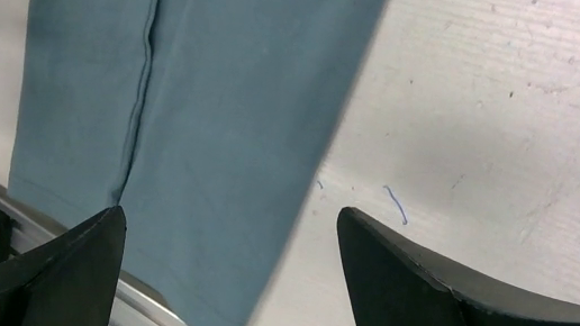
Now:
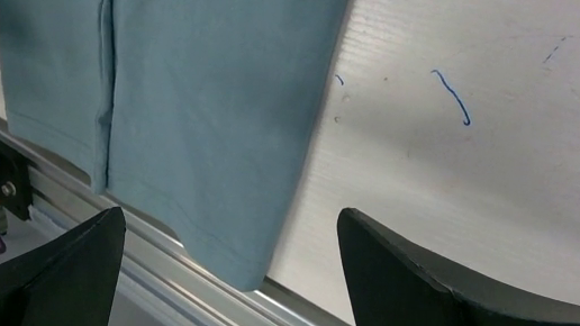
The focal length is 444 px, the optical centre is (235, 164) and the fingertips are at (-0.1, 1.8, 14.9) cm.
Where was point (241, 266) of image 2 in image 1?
out of view
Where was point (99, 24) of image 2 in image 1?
[130, 118]
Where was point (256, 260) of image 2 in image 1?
[238, 321]
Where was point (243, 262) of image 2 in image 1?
[226, 322]
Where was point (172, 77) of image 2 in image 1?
[186, 167]
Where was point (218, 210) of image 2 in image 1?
[209, 277]
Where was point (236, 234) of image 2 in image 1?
[223, 298]
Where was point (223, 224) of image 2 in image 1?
[212, 289]
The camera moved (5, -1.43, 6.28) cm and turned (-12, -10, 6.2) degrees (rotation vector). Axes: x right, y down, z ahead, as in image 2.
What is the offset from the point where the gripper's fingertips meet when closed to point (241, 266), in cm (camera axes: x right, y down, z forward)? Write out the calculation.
Same point in image 1: out of view, so can't triangulate
Depth by eye ≈ 24.4 cm
Right of the camera = (x - centre x) * depth / focal length = (241 - 235) * 24.4 / 444 = 0.3 cm
Down from the camera = (y - centre y) * depth / focal length = (266 - 164) * 24.4 / 444 = 5.6 cm
Offset = (right, down, depth) - fingertips = (0.3, 5.6, 24.4) - (-0.1, 1.8, 14.9) = (0.4, 3.8, 9.5) cm
Is that point where the fingertips would close? no
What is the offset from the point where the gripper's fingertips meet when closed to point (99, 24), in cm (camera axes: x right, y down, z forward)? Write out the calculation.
Same point in image 1: (130, 118)
Lens distortion: small
With the camera's turn undone = (130, 118) rotated by (12, 10, -6.2) degrees = (197, 31)
Disparity in x = 197 - 99 = 98 px
Pixels from centre = 197 - 235 = -38 px
Depth = (focal length * move right - pixels from centre * move ahead) / disparity = (444 * 5 - (-38) * 6.28) / 98 = (2220 - (-238.64)) / 98 = 2458.64 / 98 = 25.1 cm
Right of the camera = (x - centre x) * depth / focal length = (99 - 235) * 25.1 / 444 = -7.7 cm
Down from the camera = (y - centre y) * depth / focal length = (24 - 164) * 25.1 / 444 = -7.9 cm
Offset = (right, down, depth) - fingertips = (-7.7, -7.9, 25.1) - (-0.1, 1.8, 14.9) = (-7.6, -9.7, 10.2) cm
Is that point where the fingertips would close? no
